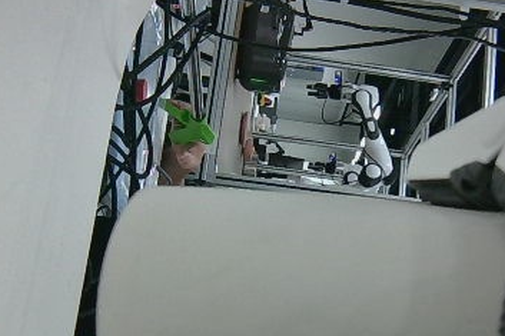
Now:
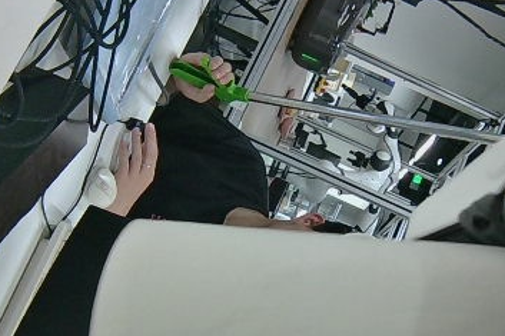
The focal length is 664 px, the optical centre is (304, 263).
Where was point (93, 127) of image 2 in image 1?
hidden
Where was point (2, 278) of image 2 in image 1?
out of view
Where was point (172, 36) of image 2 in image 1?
[159, 120]
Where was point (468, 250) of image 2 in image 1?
moved
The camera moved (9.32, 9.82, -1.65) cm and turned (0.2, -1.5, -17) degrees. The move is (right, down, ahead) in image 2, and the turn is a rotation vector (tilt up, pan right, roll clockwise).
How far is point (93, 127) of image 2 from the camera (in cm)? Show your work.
Match in image 1: hidden, so can't triangulate
Depth by eye ≈ 80.3 cm
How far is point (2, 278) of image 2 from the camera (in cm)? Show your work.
Match in image 1: out of view, so can't triangulate
Depth by eye ≈ 92.4 cm
